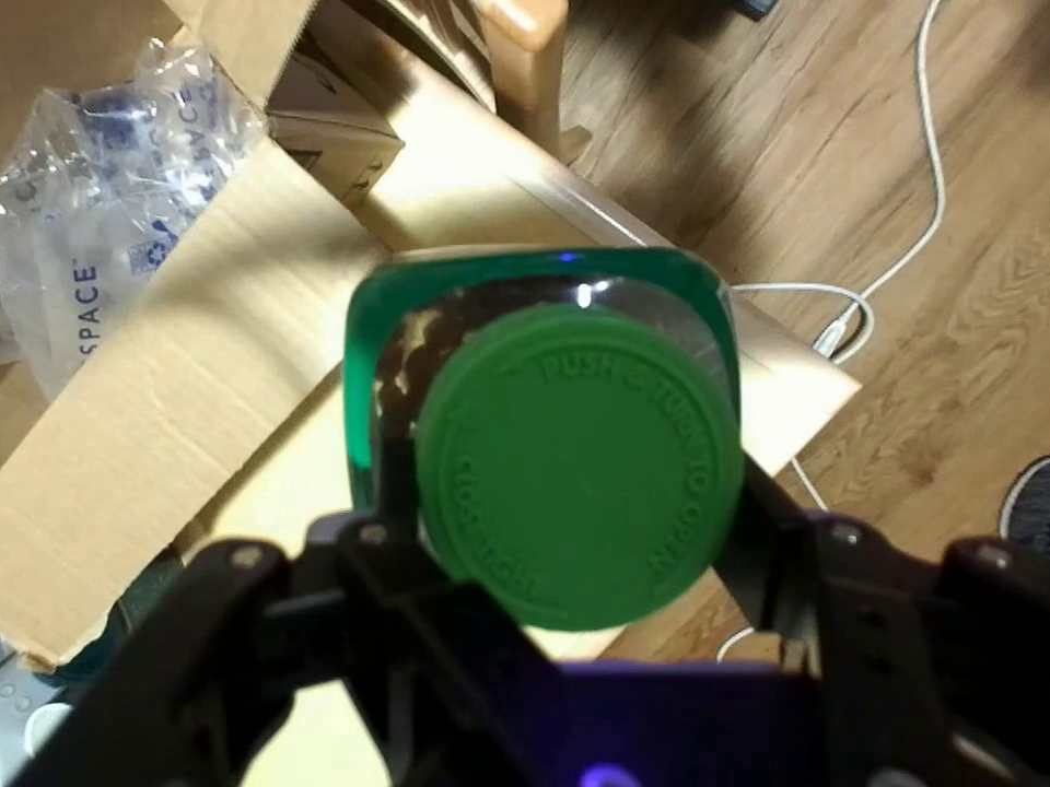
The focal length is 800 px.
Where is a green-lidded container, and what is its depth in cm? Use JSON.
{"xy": [545, 435], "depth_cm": 13.8}
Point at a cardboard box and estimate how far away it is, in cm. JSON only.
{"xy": [330, 129], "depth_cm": 39.1}
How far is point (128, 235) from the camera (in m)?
0.51
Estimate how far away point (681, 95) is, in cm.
121.6
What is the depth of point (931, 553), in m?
1.31
